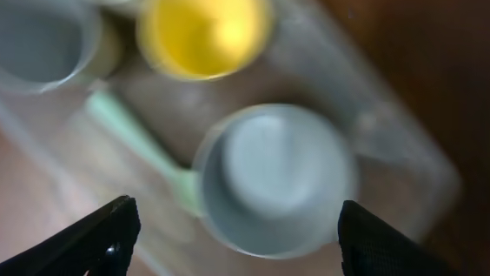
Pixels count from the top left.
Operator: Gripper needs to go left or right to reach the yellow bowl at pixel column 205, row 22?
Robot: Left
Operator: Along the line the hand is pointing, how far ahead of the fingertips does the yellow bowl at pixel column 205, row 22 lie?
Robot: 20.1 cm
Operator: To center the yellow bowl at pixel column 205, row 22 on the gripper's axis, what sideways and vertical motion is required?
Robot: 2.8 cm left, then 4.4 cm up
